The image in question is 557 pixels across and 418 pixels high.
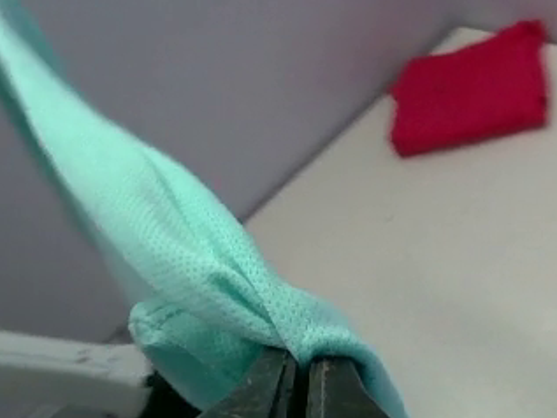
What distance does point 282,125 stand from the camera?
3.591ft

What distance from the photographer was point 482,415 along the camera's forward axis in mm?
653

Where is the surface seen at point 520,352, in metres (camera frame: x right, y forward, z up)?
(0.247, 0.679, -0.146)

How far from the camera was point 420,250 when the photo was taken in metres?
0.841

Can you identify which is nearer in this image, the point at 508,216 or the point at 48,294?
the point at 508,216

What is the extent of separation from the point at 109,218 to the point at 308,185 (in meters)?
0.888

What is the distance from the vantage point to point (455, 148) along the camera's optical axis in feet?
3.085

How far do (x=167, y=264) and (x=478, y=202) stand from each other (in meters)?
0.751

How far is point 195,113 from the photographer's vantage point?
1.006 metres

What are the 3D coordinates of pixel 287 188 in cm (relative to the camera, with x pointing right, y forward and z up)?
(1.5, 105.9, 2.9)

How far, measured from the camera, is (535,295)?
718mm

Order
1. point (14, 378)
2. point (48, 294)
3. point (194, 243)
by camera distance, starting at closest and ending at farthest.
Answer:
1. point (194, 243)
2. point (14, 378)
3. point (48, 294)

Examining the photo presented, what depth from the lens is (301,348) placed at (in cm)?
12.5

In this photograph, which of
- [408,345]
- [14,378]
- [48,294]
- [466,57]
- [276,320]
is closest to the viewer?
[276,320]

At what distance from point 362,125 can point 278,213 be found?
0.197m

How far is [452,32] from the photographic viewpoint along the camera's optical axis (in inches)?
47.62

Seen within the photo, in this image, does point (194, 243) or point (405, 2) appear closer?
point (194, 243)

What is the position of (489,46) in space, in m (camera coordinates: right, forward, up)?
(0.318, 1.035, 0.244)

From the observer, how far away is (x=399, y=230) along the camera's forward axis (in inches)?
34.76

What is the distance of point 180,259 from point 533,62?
36.27 inches

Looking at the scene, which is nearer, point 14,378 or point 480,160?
point 14,378

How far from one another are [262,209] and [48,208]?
305mm

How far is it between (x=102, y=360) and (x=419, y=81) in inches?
25.15
